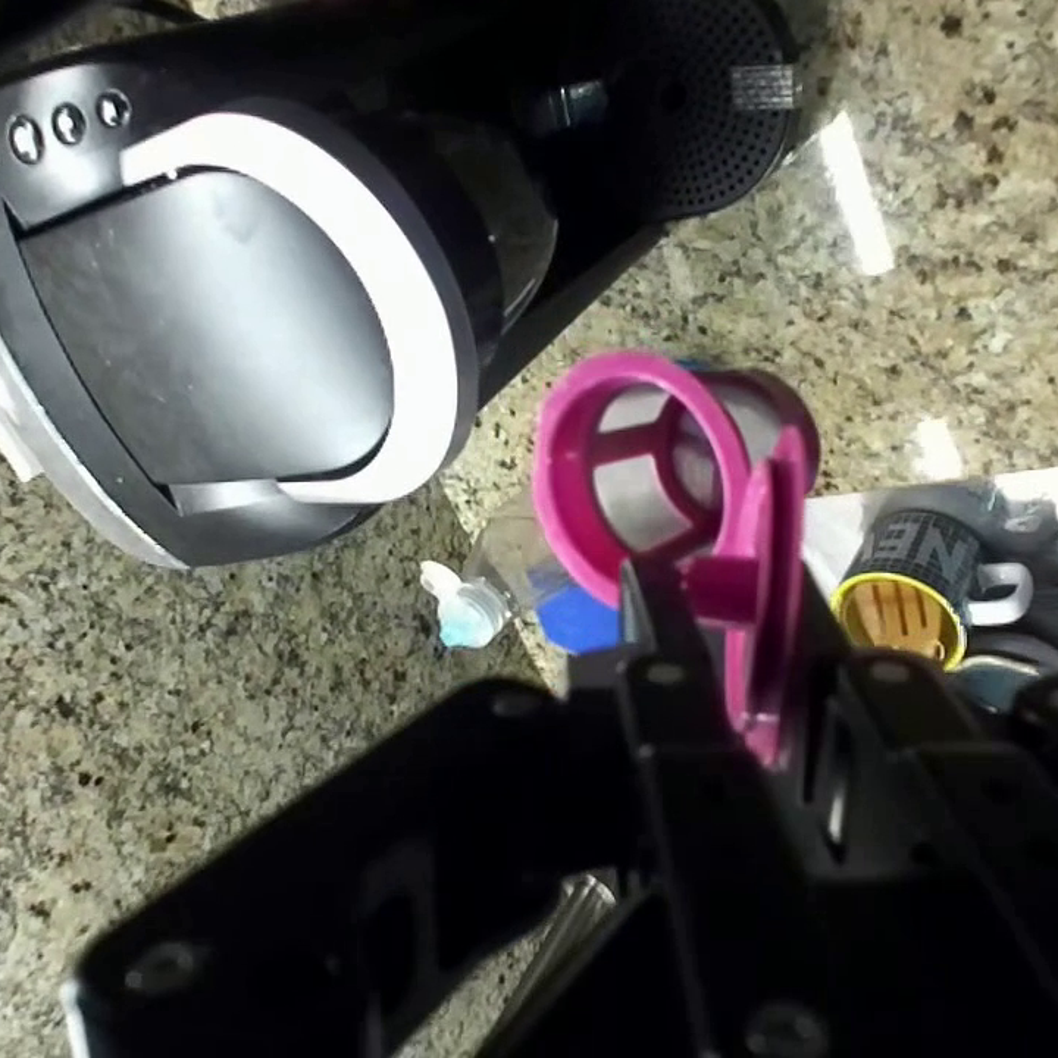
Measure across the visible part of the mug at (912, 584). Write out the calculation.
Real span ≈ 10.0 cm
Opposite edges: (857, 556), (991, 625)
Span in the image = √((991 - 857)² + (625 - 556)²) = 151 px
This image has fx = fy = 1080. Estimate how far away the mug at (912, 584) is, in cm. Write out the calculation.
Depth = focal length × real span / span in the image = 1080 × 10.0 / 151 = 71.5 cm
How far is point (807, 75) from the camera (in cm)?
51.5
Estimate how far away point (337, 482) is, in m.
0.365
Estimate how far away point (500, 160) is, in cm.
39.2
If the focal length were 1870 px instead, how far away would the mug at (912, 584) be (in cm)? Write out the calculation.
Depth = focal length × real span / span in the image = 1870 × 10.0 / 151 = 123.8 cm
